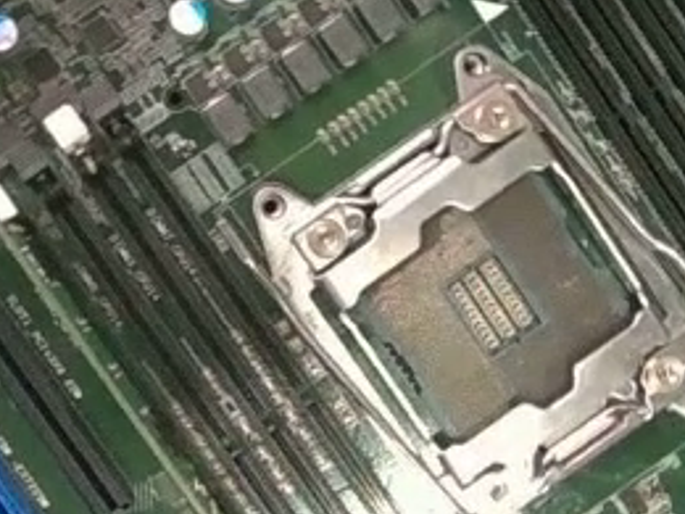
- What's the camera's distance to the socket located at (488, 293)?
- 9.6 inches
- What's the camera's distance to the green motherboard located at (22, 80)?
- 8.9 inches
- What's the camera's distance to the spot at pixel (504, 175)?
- 9.3 inches
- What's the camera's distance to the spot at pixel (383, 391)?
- 9.5 inches
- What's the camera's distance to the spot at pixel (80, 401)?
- 9.1 inches
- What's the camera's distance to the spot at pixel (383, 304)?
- 9.4 inches
